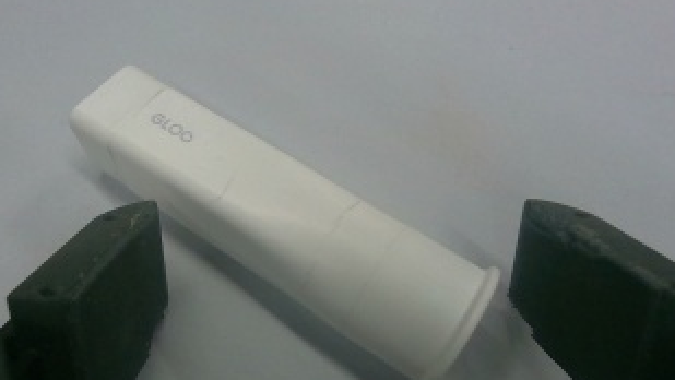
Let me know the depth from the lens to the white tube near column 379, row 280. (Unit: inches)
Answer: 3.2
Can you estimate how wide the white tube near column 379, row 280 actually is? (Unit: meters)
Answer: 0.022
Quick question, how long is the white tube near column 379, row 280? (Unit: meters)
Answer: 0.087
